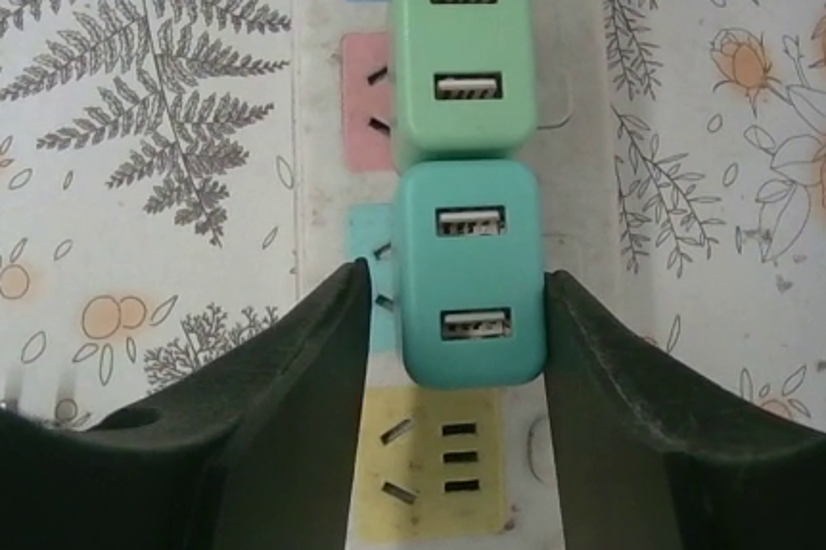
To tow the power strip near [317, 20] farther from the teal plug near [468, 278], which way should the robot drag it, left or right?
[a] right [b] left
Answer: b
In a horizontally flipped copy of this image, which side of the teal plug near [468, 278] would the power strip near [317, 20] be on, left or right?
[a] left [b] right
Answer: b
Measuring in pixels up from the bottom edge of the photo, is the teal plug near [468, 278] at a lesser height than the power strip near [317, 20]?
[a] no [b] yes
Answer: b
